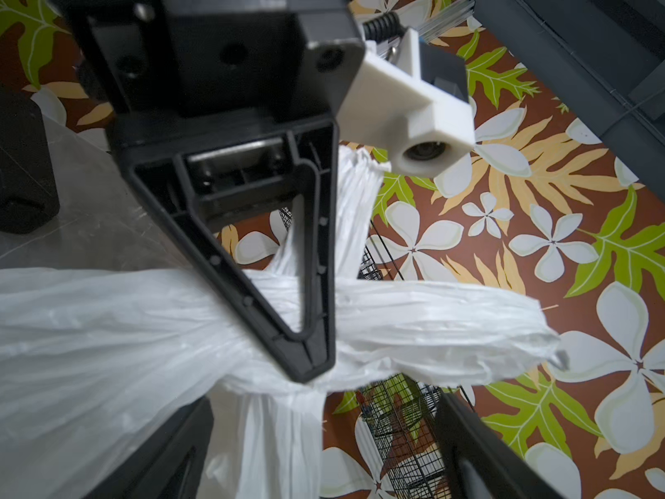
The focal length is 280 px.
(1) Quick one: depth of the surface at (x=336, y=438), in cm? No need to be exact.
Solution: 58cm
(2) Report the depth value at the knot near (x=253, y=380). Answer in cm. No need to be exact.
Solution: 9cm
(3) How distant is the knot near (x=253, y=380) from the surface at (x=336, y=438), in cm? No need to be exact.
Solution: 59cm
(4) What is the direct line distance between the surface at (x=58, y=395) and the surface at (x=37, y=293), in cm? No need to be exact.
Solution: 3cm
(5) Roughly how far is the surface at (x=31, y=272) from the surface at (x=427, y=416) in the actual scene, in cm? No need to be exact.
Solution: 61cm
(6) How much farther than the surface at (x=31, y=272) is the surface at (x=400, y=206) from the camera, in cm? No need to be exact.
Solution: 58cm
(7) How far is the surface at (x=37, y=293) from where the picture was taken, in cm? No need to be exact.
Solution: 8cm
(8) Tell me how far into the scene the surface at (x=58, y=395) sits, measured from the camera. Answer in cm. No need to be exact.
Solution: 8cm
